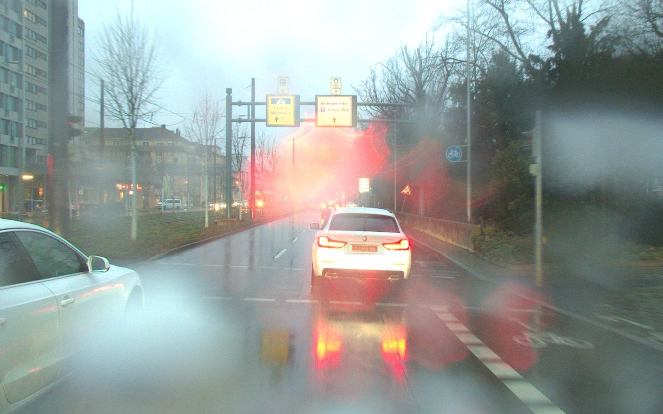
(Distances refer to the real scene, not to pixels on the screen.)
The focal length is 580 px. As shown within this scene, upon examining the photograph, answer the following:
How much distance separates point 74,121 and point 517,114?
16.6 metres

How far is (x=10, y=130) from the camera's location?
866cm

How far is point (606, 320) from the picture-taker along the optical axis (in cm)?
847

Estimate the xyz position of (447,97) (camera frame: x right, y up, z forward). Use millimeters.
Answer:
(4367, 3933, 21727)

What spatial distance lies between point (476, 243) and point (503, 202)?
62.5 inches

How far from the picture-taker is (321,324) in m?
9.61

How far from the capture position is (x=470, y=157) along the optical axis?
2186cm

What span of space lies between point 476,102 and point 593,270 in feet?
38.8

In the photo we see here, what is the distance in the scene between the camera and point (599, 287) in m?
11.5

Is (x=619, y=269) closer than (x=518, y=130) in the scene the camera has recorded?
Yes

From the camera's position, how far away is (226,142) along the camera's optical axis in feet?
106

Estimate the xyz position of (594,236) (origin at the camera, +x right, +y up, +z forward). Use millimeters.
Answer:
(7805, -837, 17067)

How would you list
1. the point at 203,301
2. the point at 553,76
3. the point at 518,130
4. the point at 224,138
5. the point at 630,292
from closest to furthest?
the point at 203,301 < the point at 630,292 < the point at 518,130 < the point at 553,76 < the point at 224,138

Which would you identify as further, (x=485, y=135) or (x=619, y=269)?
(x=485, y=135)

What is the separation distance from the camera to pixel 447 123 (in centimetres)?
2176

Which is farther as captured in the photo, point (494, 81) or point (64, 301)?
point (494, 81)

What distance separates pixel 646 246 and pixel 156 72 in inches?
607

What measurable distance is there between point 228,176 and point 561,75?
1828cm

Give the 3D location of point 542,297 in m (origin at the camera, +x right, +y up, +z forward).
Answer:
(3.96, -1.63, 10.80)

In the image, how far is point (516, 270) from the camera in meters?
14.4

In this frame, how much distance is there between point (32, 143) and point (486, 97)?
17.6 m

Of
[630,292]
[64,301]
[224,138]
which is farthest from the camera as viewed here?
[224,138]

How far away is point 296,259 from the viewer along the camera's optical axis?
9.63m
